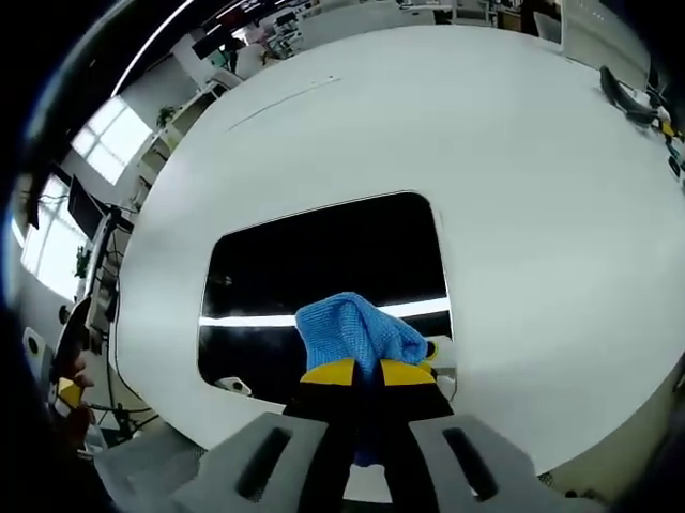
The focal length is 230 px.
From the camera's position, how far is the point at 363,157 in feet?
0.674

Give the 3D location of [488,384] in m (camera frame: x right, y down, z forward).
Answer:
(0.082, 0.076, 0.104)

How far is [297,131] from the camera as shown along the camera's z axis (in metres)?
0.269

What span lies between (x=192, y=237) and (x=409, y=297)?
0.292 m

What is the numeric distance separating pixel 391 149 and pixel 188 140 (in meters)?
0.762

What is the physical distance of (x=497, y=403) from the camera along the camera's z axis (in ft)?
0.318

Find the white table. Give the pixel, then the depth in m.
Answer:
[450,118], 0.198 m

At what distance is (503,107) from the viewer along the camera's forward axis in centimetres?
18.5

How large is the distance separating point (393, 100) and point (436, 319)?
0.885ft

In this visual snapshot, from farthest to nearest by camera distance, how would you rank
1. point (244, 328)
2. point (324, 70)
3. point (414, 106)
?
point (324, 70) > point (414, 106) > point (244, 328)

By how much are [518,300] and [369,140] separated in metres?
0.203

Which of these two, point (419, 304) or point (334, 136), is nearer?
point (419, 304)

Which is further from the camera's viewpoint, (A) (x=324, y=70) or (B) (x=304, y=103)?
(A) (x=324, y=70)

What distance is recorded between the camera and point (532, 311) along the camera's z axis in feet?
0.364

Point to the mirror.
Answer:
(321, 283)

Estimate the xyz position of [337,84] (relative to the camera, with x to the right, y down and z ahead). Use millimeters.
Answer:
(-29, -315, 312)

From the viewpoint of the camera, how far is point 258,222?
214mm

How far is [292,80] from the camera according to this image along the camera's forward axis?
410mm

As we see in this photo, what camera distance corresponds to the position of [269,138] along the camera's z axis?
0.949 feet
